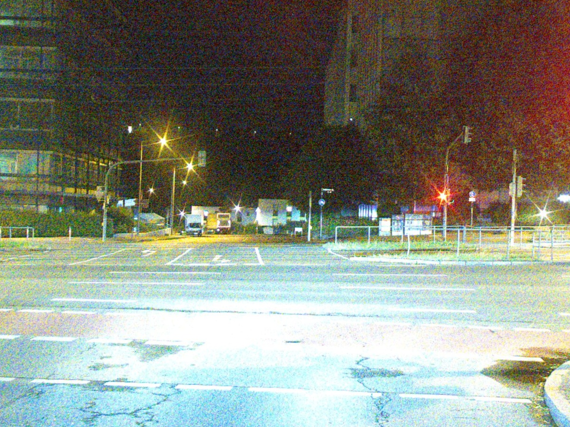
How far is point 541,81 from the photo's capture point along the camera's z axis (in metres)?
52.0

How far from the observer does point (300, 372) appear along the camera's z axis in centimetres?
784

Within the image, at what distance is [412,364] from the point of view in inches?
326

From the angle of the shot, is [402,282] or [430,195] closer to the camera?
[402,282]

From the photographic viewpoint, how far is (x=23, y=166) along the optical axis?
5932 centimetres

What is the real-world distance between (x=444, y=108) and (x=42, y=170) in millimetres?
31276

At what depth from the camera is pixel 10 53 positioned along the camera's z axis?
198 feet

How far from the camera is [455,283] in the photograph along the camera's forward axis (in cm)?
1798

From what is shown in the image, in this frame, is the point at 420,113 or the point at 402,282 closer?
the point at 402,282

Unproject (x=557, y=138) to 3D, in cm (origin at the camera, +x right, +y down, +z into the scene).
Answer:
(1828, -480, 5063)

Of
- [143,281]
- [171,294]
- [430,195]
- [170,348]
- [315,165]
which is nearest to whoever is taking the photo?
[170,348]

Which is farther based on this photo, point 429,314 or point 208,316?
point 429,314

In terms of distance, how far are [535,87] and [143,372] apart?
49340 mm

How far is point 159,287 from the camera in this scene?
53.4ft

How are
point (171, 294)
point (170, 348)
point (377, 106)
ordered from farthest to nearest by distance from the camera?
point (377, 106) > point (171, 294) > point (170, 348)

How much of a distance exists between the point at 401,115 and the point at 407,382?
157ft

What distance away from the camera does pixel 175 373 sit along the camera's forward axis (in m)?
7.55

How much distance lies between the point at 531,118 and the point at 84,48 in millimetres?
38417

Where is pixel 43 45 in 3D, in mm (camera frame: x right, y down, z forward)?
(-18487, -12269, 58709)

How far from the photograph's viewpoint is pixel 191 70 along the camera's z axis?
27.9m

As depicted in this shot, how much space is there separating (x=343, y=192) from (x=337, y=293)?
140 feet

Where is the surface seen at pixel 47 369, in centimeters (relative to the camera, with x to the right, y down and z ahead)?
(-236, 148, 763)

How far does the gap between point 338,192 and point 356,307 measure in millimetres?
45030
